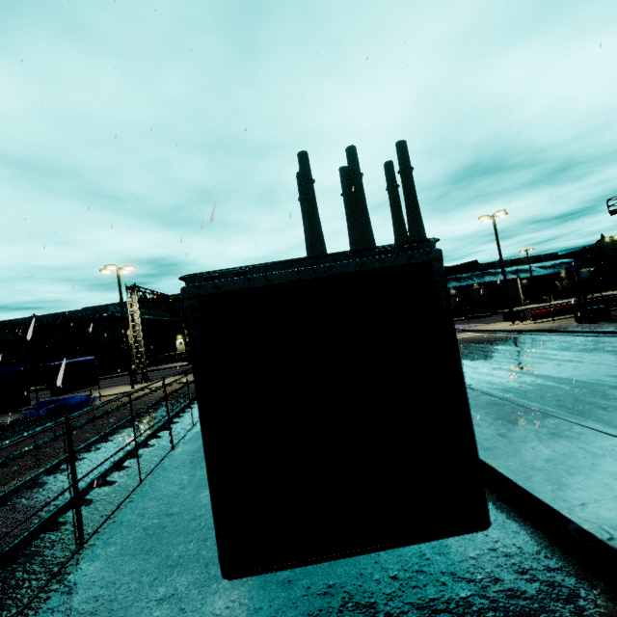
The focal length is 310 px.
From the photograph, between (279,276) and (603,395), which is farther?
(603,395)

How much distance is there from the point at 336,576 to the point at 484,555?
1.98 metres

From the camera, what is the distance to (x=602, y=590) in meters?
3.40

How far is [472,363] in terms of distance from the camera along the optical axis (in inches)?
597

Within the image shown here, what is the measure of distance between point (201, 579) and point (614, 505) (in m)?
5.68

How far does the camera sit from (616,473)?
182 inches

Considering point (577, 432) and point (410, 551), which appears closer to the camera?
point (410, 551)

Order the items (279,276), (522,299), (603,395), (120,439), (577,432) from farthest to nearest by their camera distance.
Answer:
(522,299) > (120,439) > (603,395) > (577,432) > (279,276)

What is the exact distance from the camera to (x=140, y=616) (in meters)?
4.00

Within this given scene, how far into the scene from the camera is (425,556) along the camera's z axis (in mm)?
4230

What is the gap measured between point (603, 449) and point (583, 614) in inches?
125

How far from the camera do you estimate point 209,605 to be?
13.1 feet

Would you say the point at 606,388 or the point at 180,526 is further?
the point at 606,388

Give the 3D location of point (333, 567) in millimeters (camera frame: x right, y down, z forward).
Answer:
(343, 3609, 4301)

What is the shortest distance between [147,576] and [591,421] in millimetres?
8650

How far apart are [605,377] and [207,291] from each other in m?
12.9

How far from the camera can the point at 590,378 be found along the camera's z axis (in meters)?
10.1

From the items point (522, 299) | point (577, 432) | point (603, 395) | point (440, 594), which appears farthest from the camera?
point (522, 299)

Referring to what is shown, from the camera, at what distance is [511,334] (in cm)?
2356

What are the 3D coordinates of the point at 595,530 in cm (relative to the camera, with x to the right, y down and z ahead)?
(338, 262, 364)

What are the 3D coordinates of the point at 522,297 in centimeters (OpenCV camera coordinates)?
(3950, -205, 5706)

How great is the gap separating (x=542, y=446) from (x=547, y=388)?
5.10 meters

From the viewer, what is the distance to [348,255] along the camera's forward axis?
10.2 feet
